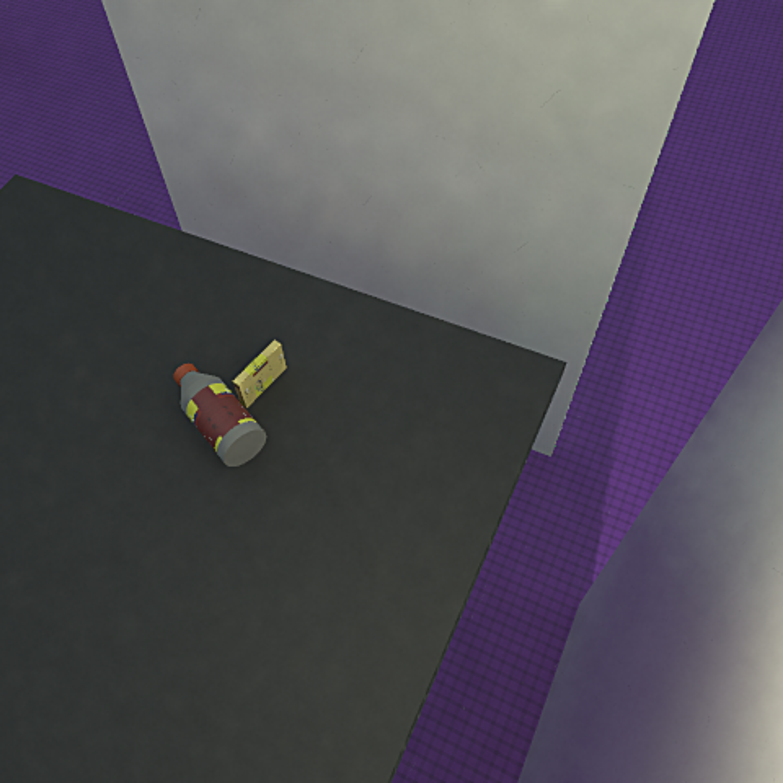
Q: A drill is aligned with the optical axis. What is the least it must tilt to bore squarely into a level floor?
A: about 32°
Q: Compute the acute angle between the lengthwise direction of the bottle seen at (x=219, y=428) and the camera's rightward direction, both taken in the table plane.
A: about 50°
